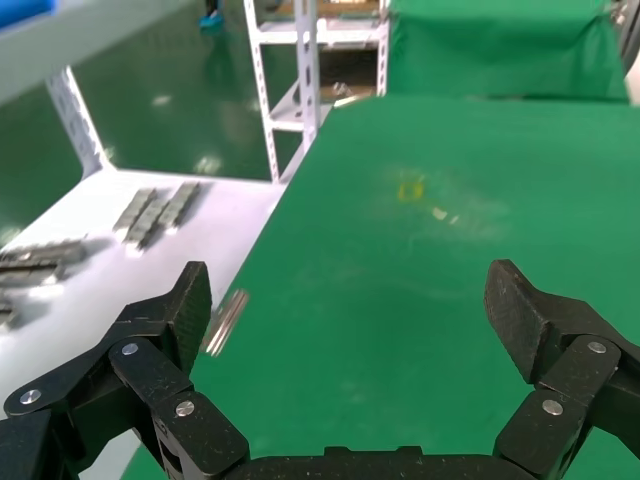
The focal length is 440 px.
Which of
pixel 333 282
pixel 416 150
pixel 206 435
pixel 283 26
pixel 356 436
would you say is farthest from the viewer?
pixel 283 26

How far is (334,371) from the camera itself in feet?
1.21

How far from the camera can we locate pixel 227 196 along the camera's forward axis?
2.593 feet

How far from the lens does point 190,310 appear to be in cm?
13.2

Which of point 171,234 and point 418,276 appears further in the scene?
point 171,234

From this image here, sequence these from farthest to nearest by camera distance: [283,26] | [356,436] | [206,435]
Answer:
1. [283,26]
2. [356,436]
3. [206,435]

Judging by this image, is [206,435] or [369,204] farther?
[369,204]

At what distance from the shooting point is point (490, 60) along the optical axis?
1.25 meters

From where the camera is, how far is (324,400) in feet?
1.15

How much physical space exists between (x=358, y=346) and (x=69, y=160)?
2.72 meters

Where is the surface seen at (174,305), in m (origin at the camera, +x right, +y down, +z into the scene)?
(-0.042, 0.019, 0.126)

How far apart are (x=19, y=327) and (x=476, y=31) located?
1.25 meters

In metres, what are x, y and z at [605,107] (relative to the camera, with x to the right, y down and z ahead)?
(0.455, -0.211, 0.694)

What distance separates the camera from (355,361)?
37.4 centimetres

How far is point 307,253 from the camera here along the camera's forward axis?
0.48m

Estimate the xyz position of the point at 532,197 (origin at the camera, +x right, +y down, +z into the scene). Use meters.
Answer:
(0.261, -0.052, 0.537)

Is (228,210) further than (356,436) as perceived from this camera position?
Yes

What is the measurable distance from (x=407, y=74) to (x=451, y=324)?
1.07 meters

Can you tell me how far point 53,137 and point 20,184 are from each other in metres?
0.52

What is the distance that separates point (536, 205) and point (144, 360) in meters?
0.53

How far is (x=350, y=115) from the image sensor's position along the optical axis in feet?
2.36

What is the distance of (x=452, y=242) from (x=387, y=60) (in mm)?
963

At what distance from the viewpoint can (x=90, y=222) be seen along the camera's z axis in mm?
759
